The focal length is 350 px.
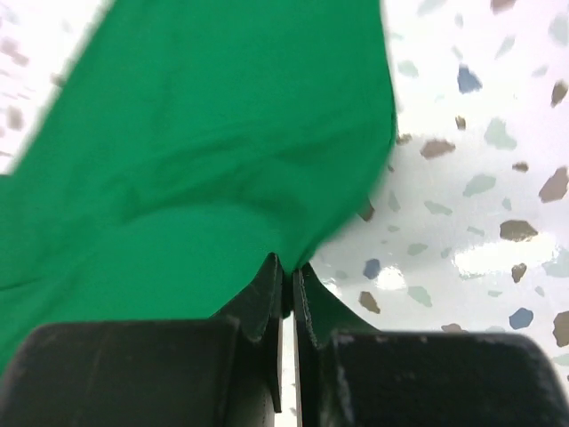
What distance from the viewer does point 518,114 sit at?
211 mm

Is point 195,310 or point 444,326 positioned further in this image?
point 195,310

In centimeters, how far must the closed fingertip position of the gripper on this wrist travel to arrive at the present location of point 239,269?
13.0

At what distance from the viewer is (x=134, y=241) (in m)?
0.30

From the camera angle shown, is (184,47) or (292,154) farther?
(184,47)

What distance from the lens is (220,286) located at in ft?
0.91

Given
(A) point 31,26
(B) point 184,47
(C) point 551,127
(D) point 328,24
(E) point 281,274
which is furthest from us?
(A) point 31,26

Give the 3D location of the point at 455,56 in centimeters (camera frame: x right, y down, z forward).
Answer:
(10.4, -10.3, 21.8)

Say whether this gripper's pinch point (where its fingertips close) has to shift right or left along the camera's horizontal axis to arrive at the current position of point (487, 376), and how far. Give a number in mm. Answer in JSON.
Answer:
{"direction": "right", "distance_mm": 19}

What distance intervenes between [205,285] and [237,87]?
15.7 cm

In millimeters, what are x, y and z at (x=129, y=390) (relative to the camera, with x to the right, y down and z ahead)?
(-14, 15, 30)

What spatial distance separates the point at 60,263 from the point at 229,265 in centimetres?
19.4

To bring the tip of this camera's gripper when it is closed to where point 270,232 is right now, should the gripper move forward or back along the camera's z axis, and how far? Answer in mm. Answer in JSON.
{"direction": "forward", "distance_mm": 114}

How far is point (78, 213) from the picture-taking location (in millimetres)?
329

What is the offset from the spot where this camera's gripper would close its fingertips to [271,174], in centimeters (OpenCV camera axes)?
(-1.3, -5.1, 11.0)

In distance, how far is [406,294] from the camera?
0.25 meters

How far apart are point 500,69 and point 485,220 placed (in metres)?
0.09

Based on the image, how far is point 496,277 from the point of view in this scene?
227 mm

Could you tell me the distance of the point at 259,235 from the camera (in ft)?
0.87

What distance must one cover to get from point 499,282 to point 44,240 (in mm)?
401

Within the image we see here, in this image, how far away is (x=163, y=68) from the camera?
0.29 m

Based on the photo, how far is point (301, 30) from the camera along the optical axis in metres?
0.24

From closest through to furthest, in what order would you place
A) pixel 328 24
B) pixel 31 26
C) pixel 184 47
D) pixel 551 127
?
1. pixel 551 127
2. pixel 328 24
3. pixel 184 47
4. pixel 31 26

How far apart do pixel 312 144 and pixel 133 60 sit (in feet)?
0.58

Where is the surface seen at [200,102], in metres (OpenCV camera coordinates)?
(-0.072, -0.092, 0.277)

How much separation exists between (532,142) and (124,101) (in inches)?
12.32

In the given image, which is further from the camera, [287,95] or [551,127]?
[287,95]
